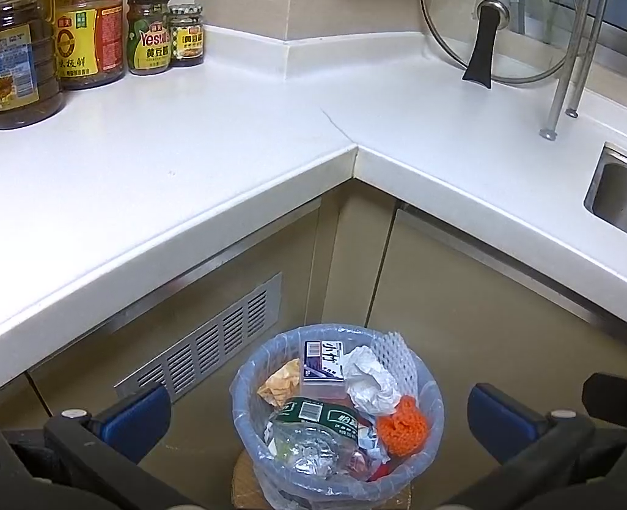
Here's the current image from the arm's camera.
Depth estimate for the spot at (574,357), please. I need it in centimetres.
43.6 cm.
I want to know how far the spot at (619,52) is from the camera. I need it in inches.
I'd say 29.7 in.
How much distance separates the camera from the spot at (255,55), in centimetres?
It's about 65.1 cm away.
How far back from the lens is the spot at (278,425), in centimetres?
Its depth is about 47.8 cm.
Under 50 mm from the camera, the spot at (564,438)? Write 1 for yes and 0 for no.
0
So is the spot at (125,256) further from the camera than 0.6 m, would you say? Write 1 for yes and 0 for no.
0
